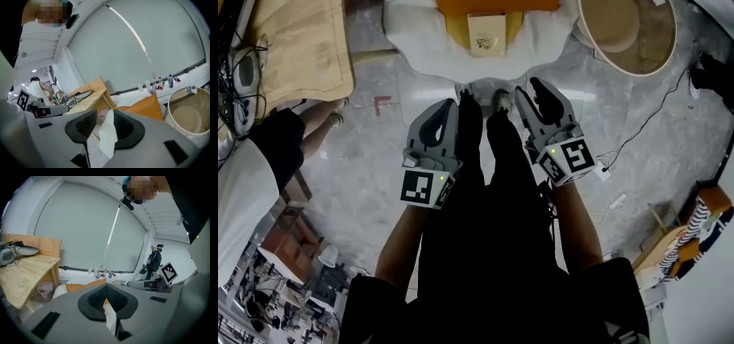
**So how far is the orange pillow at 145,106 from pixel 88,40? (in millimetres) Digits only.**
1652

**Quick one: depth of pixel 88,40? (in millimetres) Digits only.**
1053

**Give me the range from the camera to the orange pillow at 145,106. (in millimetres) Digits only.**
393

**So how much further back is pixel 75,65 than pixel 86,99, then? (in millimetres) Digits only.**
694

**What's the depth of pixel 119,54 in this frame? (in millimetres) Digits only.**
910

